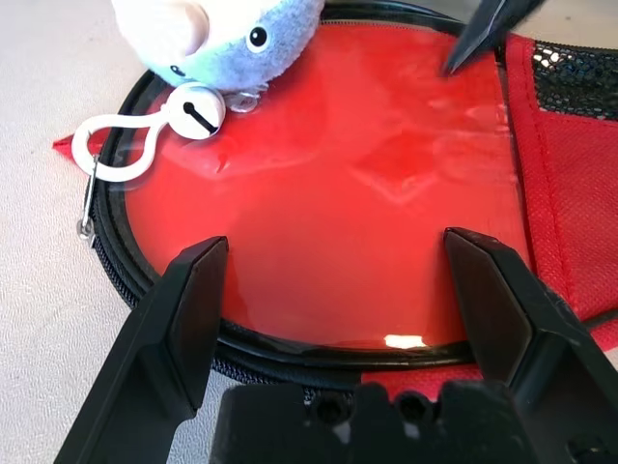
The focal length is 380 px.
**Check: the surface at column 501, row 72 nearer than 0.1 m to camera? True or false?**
False

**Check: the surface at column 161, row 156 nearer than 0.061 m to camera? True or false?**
False

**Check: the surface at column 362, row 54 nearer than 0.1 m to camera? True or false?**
False

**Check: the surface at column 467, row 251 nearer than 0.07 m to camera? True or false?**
False

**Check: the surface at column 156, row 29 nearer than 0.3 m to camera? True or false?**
True

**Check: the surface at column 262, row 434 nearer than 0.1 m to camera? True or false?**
True

